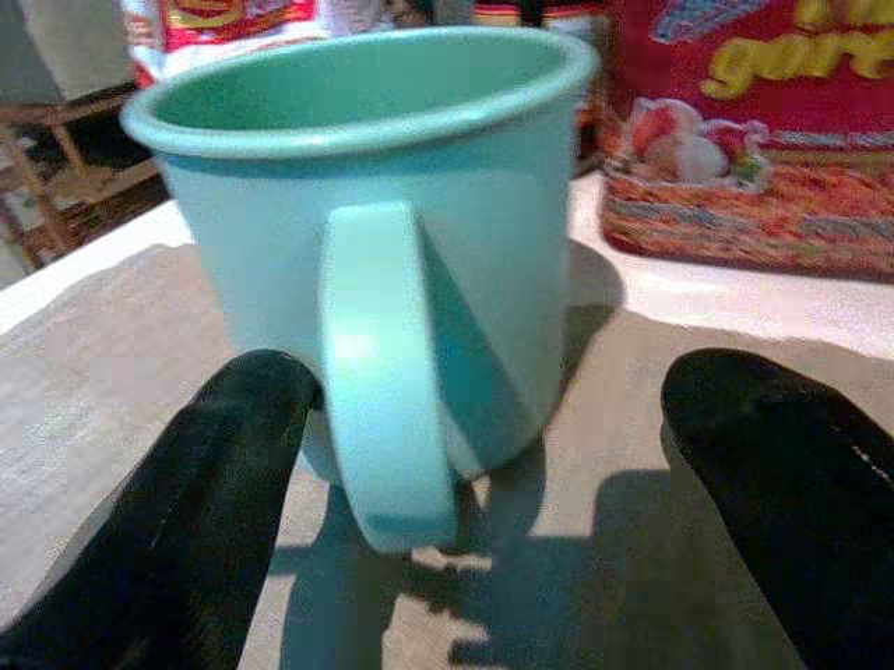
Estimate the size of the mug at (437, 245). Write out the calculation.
Physical size ≈ 10.4 cm
Opposite edges: (333, 39), (535, 439)
Apparent size = sqrt((535 - 333)^2 + (439 - 39)^2) = 448 px
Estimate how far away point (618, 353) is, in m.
0.147
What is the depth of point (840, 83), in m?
0.137
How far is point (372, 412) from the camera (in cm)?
6.4
